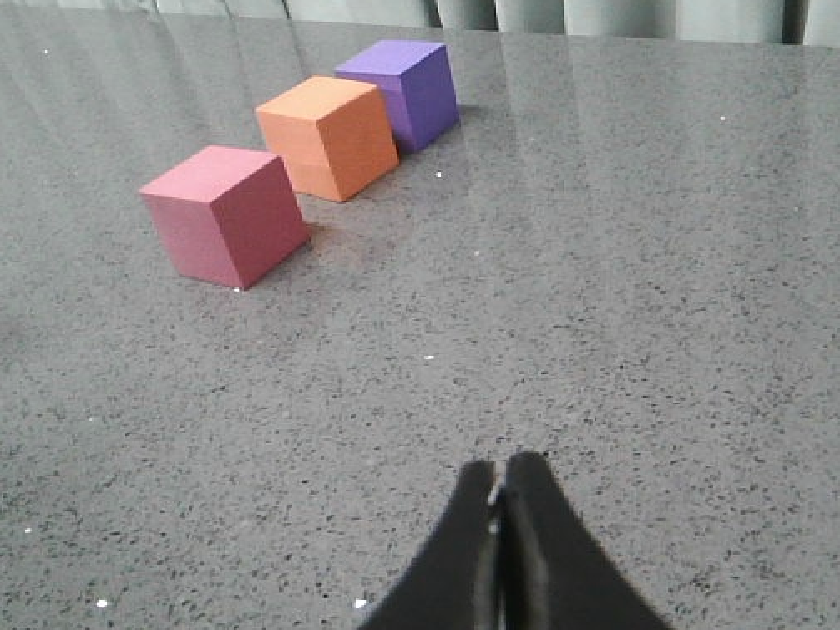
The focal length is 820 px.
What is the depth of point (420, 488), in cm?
33.6
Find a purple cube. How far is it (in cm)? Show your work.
Pixel: (411, 71)
Edge pixels: (376, 43), (449, 126)
Apparent size = √((449 − 376)² + (126 − 43)²) = 111 px
True size ≈ 8.1 cm
Distance = focal length × true size ÷ apparent size = 820 × 8.1 ÷ 111 = 59.8 cm
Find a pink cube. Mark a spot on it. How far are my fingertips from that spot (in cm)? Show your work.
Where the fingertips would meet: pixel (521, 520), depth ≈ 11.7 cm
Pink cube: pixel (226, 214), depth ≈ 46.0 cm
Forward = object depth − fingertip depth = 46.0 − 11.7 = 34.3 cm
Right of the fingertips ≈ -15.6 cm
Down from the fingertips ≈ -7.7 cm
Total distance = √(forward² + right² + down²) = √(34.3² + (-15.6)² + (-7.7)²) = 38.5 cm
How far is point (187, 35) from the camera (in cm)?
93.7
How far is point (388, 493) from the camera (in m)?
0.337
